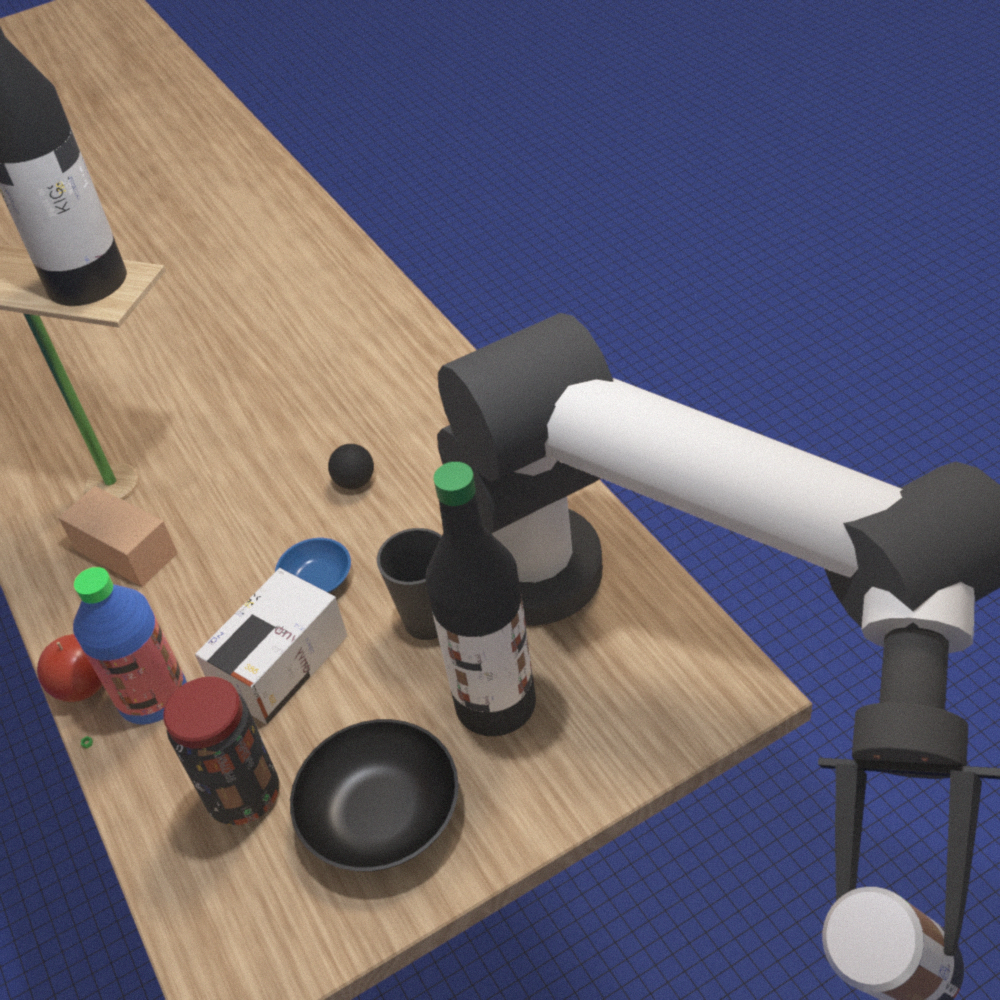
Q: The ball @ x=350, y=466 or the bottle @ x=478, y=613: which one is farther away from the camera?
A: Farther: the ball
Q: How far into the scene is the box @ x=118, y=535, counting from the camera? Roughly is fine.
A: It's about 128 cm away.
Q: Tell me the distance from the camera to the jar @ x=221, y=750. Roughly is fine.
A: Looks like 101 cm.
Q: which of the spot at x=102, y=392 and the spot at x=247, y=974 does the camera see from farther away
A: The spot at x=102, y=392, I'd say.
